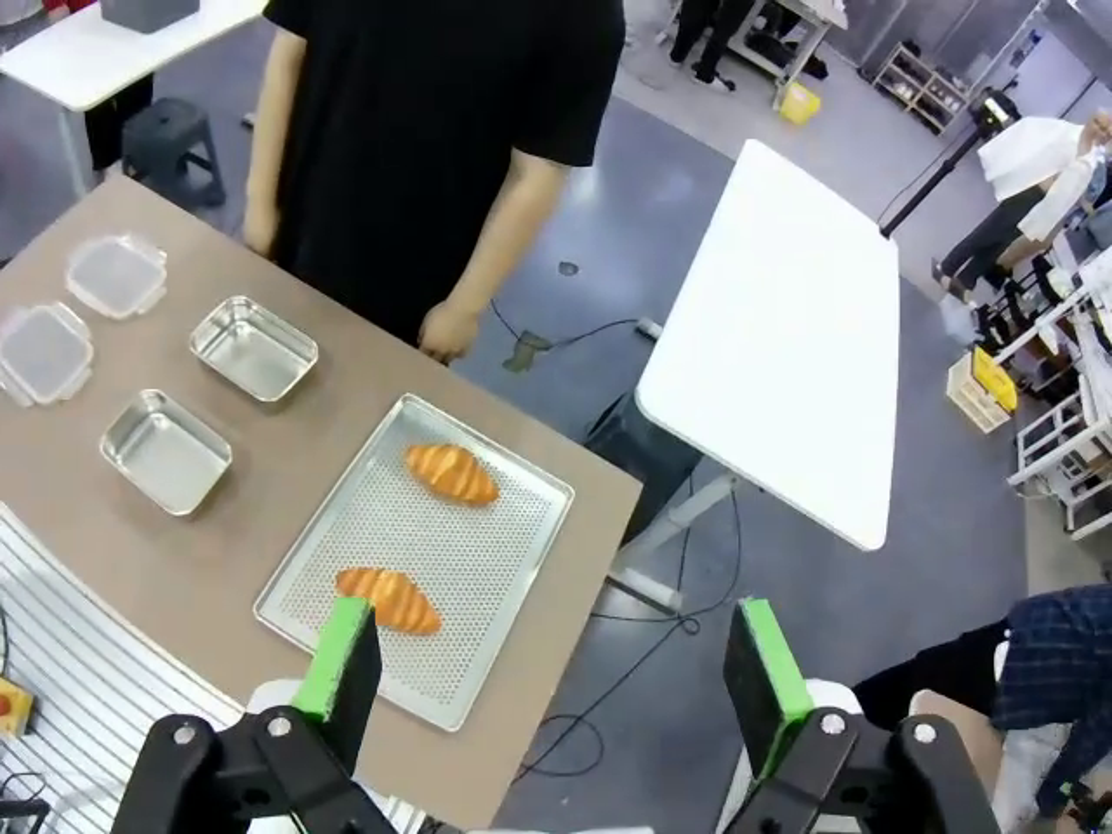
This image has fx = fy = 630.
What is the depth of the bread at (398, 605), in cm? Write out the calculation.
Physical size ~ 13.2 cm
Endpoints: (352, 568), (432, 633)
Size in the image = sqrt((432 - 352)**2 + (633 - 568)**2) = 103 px
Distance = focal length * physical size / size in the image = 630 * 13.2 / 103 = 80.7 cm
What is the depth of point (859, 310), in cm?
149.0
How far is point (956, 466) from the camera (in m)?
2.704
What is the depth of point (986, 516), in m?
2.622
